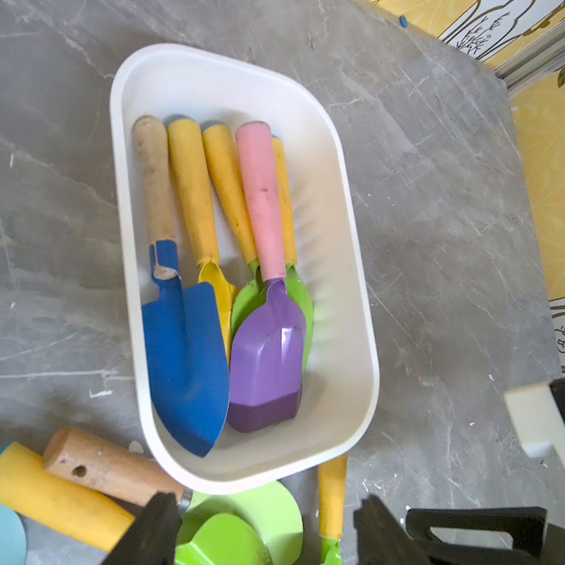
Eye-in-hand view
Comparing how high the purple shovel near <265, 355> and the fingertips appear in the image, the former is higher.
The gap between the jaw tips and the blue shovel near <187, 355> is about 13.1 centimeters.
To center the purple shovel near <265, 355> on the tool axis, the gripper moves 0.6 centimeters to the right and 4.6 centimeters down.
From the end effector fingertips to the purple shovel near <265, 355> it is 14.8 centimeters.
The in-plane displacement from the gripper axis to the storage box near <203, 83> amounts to 3.6 centimeters to the left and 10.7 centimeters up.
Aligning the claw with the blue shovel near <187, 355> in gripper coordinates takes 4.2 centimeters to the left and 3.1 centimeters down.
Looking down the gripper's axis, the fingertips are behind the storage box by 21.6 centimeters.
